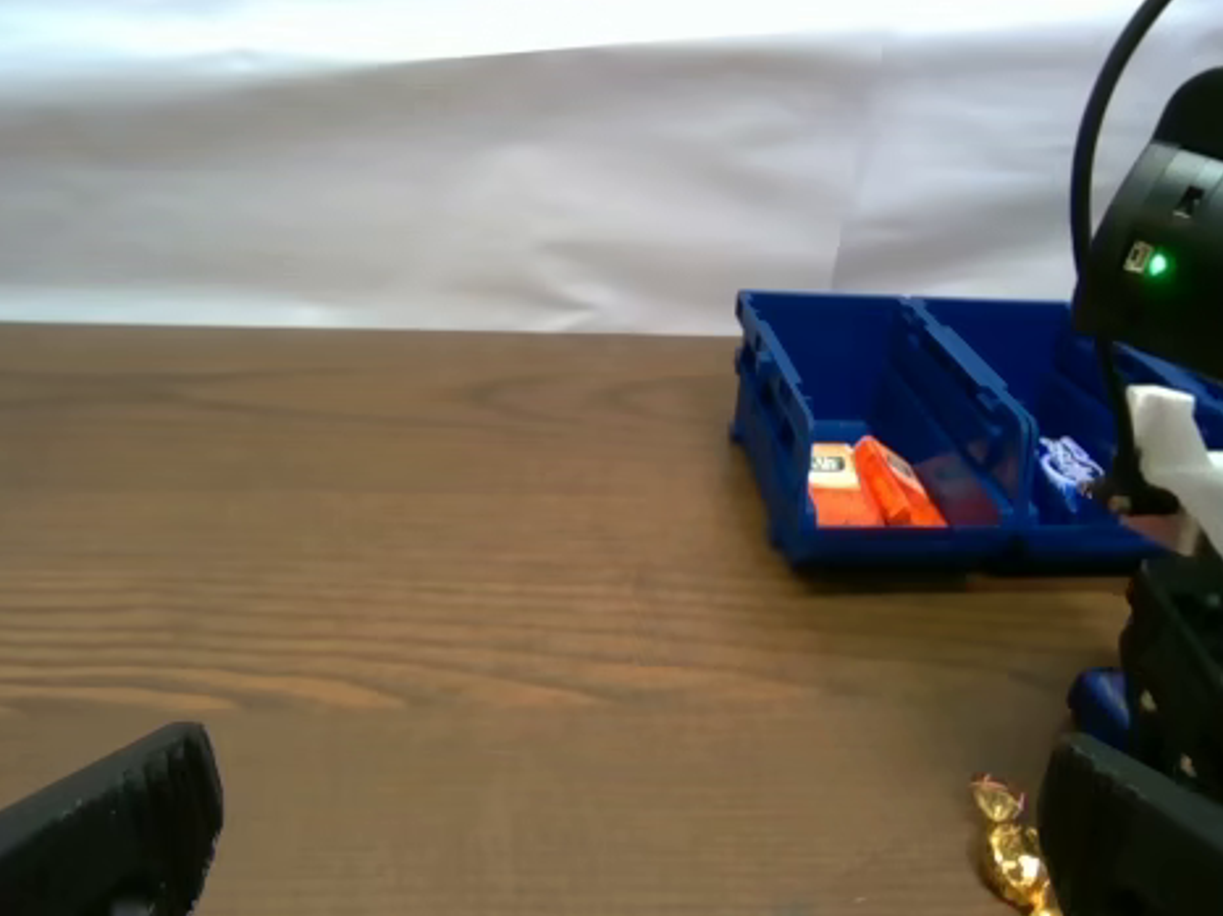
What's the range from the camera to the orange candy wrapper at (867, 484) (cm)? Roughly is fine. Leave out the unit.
41

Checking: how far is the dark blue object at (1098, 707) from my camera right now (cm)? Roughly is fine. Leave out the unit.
31

